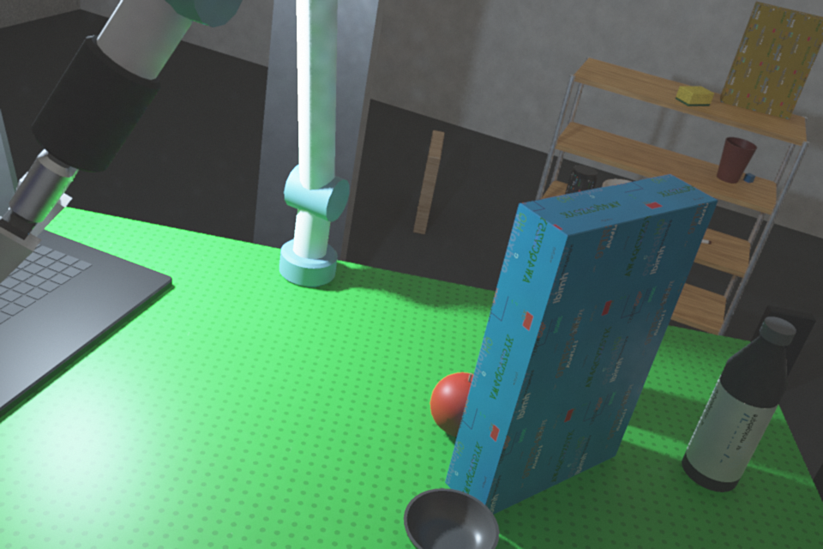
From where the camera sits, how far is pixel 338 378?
0.934 metres

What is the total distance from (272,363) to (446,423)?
213 millimetres

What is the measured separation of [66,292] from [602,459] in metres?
0.627

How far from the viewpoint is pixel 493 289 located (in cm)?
299.0

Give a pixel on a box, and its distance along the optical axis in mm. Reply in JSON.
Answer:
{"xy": [573, 333], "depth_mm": 714}

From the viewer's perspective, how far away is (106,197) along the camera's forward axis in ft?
10.076

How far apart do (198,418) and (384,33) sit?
367.1 centimetres

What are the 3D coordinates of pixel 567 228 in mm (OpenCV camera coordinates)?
(119, -35, 643)

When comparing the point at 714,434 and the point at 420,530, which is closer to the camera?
the point at 420,530

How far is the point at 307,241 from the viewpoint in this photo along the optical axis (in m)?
1.060

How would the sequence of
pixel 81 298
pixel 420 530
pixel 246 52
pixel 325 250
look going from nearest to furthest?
1. pixel 420 530
2. pixel 81 298
3. pixel 325 250
4. pixel 246 52

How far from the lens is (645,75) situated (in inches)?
99.46

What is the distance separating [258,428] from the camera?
846mm

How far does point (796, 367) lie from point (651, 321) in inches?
94.22

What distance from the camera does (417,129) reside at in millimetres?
4172

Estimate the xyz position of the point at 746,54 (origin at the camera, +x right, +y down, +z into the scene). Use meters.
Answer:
(0.934, -0.614, 2.345)

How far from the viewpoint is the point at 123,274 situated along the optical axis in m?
1.012

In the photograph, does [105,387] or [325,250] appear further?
[325,250]
